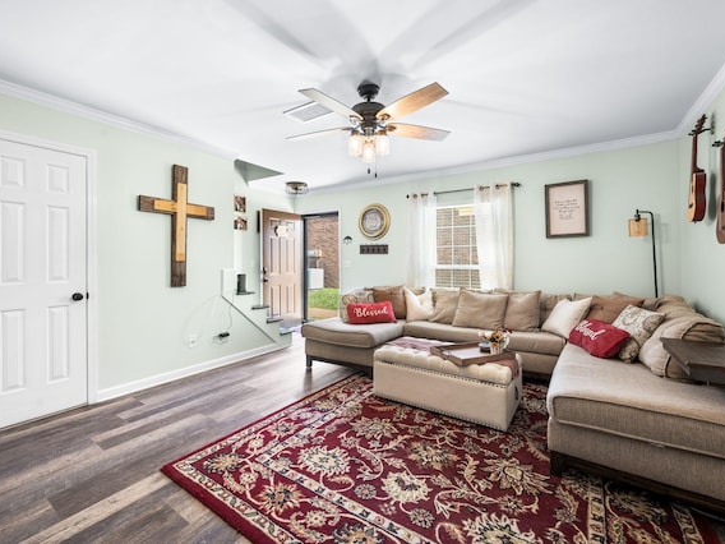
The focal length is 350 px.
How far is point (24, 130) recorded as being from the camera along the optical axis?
2.55 metres

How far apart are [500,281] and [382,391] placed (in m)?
2.34

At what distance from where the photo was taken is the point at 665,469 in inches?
69.6

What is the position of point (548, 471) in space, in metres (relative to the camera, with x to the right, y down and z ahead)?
(1.05, 1.14, 2.05)

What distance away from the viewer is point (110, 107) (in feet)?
9.34

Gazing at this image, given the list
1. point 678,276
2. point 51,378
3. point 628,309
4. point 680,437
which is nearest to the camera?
point 680,437

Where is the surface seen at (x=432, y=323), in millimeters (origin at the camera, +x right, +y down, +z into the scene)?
(823, 624, 4246)

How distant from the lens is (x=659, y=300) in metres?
3.38

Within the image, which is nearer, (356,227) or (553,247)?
(553,247)

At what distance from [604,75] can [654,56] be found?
0.90 ft

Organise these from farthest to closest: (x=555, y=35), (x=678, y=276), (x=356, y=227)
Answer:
(x=356, y=227) → (x=678, y=276) → (x=555, y=35)

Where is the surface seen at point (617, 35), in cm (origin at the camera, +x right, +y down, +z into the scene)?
(146, -137, 210)

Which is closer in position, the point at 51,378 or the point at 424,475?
the point at 424,475

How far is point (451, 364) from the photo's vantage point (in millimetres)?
2706

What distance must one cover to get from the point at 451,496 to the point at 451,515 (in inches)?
5.6

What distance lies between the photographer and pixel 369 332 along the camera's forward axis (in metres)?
3.61

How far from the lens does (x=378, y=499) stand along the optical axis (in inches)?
70.0

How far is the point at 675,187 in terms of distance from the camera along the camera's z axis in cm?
375

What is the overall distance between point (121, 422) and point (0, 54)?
8.59 feet

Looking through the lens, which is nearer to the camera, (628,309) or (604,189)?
(628,309)

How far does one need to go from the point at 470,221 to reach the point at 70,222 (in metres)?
4.42

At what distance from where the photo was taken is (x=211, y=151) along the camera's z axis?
3.88 metres

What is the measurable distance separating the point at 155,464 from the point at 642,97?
443 cm
